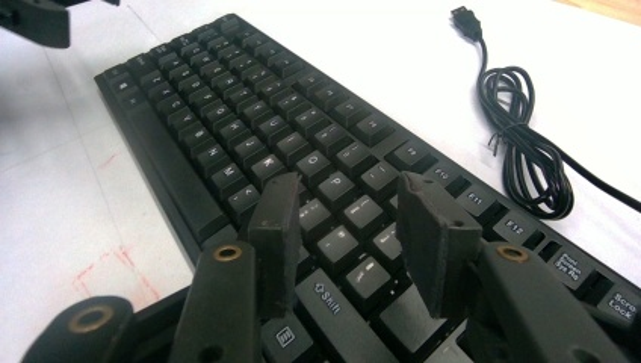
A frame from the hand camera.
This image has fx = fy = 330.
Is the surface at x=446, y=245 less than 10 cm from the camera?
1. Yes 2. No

1

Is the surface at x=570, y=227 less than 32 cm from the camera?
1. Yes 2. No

1

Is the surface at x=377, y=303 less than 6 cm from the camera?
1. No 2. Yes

1

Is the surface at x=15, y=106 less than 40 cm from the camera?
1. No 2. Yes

2

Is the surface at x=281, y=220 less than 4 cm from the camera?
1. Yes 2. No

2

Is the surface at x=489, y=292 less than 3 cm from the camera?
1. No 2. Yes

1

